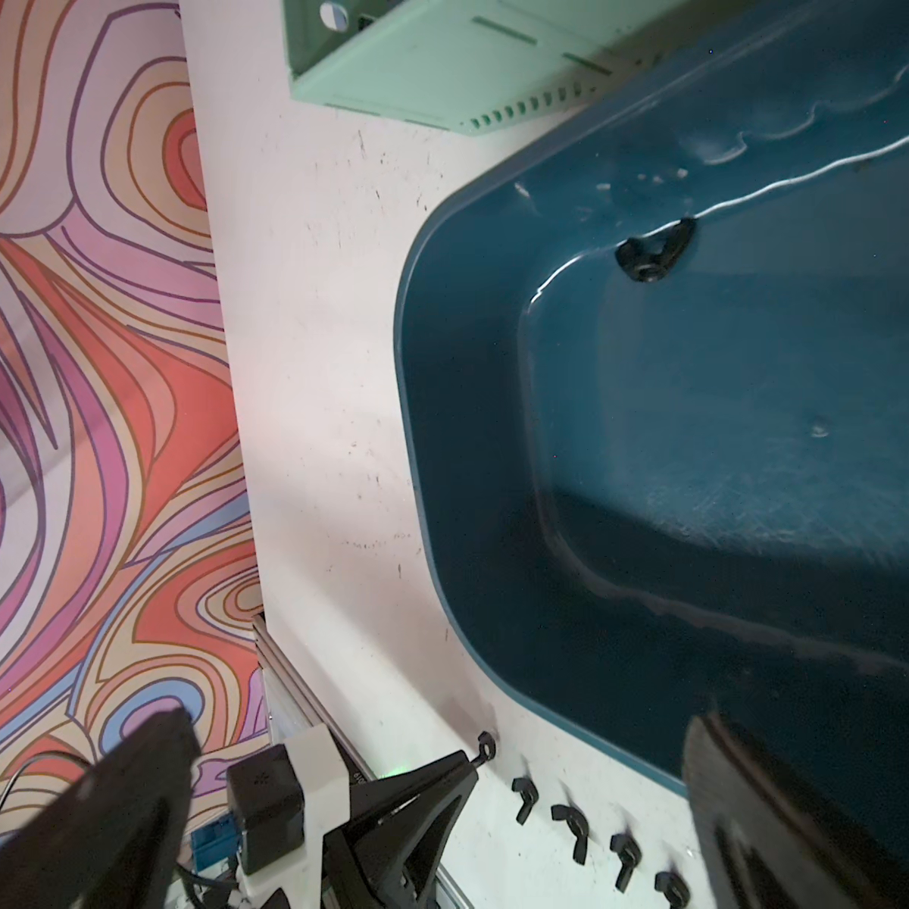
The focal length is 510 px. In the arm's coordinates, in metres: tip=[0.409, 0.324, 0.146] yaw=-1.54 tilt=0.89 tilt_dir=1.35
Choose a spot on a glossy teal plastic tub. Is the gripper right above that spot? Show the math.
Glossy teal plastic tub: pixel (810, 487)
Where the gripper would land: (743, 545)
Gap right in the image ≈ 0.017 m
Gap up in the image ≈ 0.024 m
Image right, in the arm's axes = (cos(yaw), sin(yaw)) = (cos(-1.54), sin(-1.54)) = (0.031, -1.000)
Image up, in the arm's axes = (-sin(yaw), cos(yaw)) = (1.000, 0.031)
Move = gap right · image right + gap up · image up = 0.017 · (0.031, -1.000) + 0.024 · (1.000, 0.031) = (0.025, -0.016) m
New position = tip + move = (0.409, 0.324) + (0.025, -0.016) = (0.434, 0.308) m
Distance to move = √(0.025² + (-0.016)²) = 0.030 m
Lined up (within 0.02 m)? 0.030 ≥ 0.02, so no
